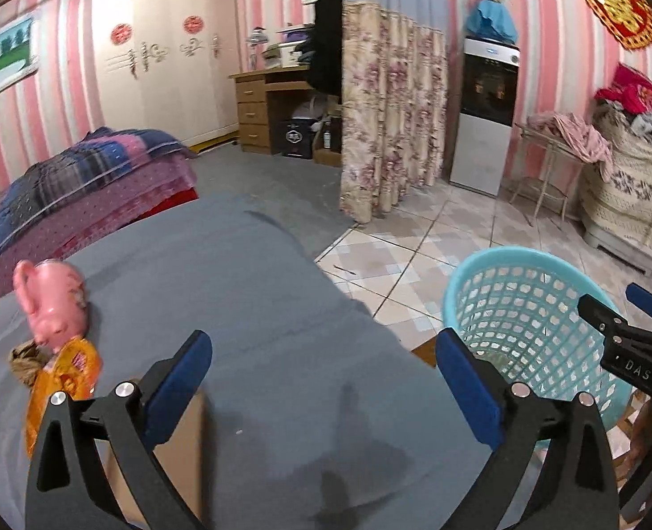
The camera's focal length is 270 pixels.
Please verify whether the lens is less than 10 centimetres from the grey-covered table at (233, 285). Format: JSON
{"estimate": false}

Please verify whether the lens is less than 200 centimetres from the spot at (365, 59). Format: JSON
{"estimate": true}

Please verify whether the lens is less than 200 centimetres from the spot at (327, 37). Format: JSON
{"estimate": true}

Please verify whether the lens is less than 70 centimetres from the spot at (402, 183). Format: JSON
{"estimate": false}

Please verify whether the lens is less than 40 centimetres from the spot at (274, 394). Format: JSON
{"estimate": true}

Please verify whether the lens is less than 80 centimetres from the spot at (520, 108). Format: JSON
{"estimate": false}

